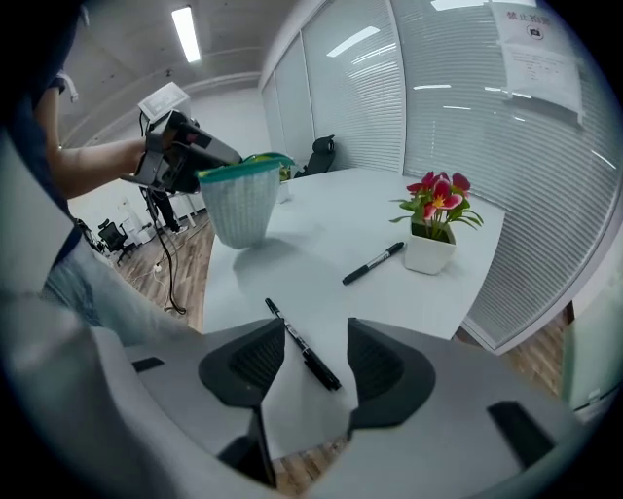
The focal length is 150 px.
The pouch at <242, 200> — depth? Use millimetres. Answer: 211
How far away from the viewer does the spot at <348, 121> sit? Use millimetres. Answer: 946
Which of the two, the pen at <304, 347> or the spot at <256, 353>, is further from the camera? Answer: pen at <304, 347>
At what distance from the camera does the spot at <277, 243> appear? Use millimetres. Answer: 324
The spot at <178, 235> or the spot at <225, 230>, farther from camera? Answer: spot at <178, 235>
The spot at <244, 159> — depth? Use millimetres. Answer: 203
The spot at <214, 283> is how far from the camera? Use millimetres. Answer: 242
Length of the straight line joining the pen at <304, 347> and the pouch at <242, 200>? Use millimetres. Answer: 218
